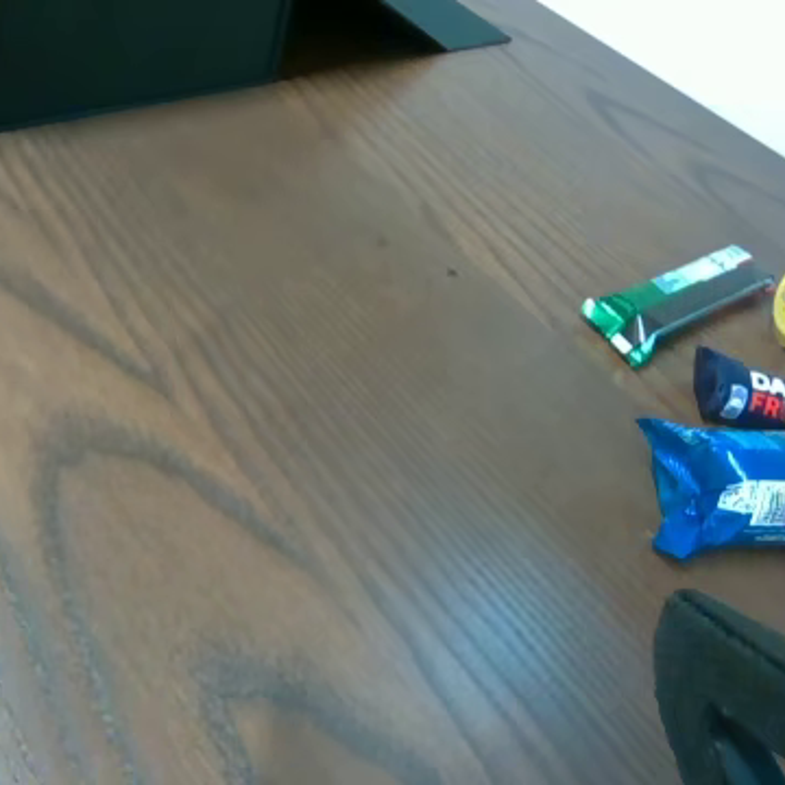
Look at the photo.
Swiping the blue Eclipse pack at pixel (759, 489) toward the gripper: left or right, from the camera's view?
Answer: Left
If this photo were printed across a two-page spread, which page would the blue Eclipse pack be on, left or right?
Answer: Right
